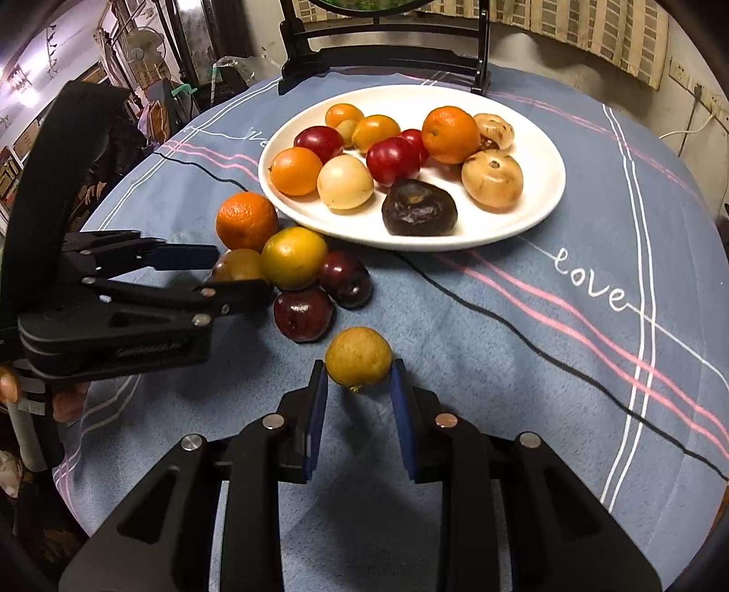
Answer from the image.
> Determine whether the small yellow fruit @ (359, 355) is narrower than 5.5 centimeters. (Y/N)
Y.
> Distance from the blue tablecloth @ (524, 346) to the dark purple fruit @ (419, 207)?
About 9.8 centimeters.
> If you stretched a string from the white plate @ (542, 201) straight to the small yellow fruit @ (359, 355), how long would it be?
About 15.4 centimeters.
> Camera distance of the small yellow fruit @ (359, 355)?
About 11.0 centimeters.
